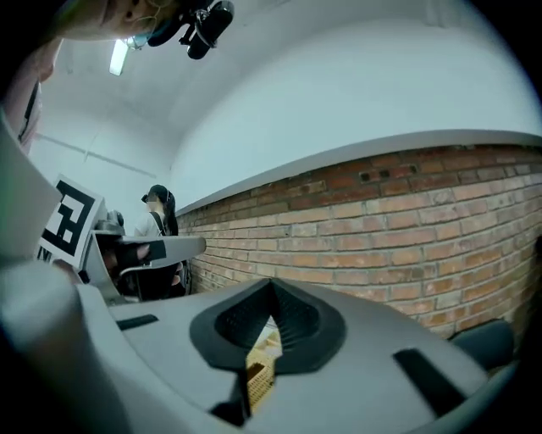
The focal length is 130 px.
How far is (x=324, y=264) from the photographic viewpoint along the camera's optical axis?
420 mm

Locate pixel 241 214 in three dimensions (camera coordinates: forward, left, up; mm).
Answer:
(718, 169, 5)

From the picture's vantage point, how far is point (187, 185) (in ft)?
3.258

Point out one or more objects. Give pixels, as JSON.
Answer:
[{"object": "person", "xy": [157, 212]}]

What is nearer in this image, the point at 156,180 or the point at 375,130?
the point at 375,130

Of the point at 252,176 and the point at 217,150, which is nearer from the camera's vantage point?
the point at 252,176

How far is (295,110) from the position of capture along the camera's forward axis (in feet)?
1.496

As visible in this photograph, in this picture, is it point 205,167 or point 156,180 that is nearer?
point 205,167

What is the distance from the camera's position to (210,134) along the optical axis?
0.964 m

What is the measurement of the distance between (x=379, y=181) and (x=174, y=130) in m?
3.036

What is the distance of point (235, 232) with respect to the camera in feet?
2.343

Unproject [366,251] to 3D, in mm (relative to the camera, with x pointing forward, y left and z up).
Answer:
(354, -309, -119)

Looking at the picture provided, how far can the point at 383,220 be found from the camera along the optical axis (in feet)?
1.118

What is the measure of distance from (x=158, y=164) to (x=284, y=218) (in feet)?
7.781

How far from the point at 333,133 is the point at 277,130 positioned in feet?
0.807

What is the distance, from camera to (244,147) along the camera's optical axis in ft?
1.961

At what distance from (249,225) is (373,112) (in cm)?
70.3

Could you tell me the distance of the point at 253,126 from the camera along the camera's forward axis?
1.958 ft
